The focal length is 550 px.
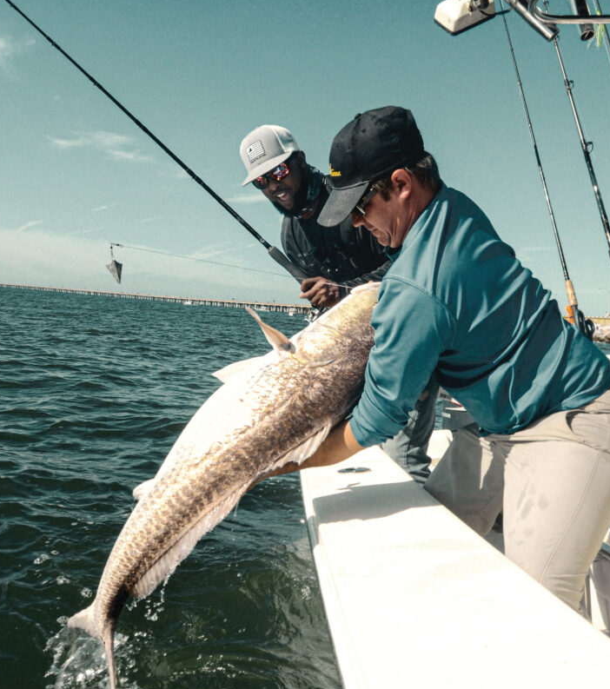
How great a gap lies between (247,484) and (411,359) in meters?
0.99

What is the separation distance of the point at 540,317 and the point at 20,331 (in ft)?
89.3

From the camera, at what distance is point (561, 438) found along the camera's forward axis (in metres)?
2.14

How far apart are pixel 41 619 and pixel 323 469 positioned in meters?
2.22

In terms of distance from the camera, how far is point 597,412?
2.15 metres

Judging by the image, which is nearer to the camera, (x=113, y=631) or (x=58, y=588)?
(x=113, y=631)

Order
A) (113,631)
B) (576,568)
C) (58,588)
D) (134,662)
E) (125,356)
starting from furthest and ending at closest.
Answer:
(125,356), (58,588), (134,662), (113,631), (576,568)

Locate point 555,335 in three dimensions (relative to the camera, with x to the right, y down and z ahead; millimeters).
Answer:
(1019, -36, 2191)

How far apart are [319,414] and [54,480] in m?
5.02

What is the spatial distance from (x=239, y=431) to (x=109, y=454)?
19.1 feet

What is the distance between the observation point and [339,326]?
2766 millimetres

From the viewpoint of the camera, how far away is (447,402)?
5.46 metres

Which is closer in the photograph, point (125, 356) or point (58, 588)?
point (58, 588)

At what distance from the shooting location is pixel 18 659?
11.6ft

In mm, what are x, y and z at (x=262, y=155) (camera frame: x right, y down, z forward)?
(-332, -1511, 4425)

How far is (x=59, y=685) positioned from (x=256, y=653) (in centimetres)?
115

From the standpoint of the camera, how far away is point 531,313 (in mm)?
2168

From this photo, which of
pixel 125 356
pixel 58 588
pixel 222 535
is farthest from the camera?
pixel 125 356

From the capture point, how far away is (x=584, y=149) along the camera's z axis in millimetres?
5747

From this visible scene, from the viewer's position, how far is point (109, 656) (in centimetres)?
244

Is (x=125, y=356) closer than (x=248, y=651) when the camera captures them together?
No

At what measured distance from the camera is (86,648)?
12.2ft

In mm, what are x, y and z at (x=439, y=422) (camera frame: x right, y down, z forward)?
(2378, 1376, 9692)
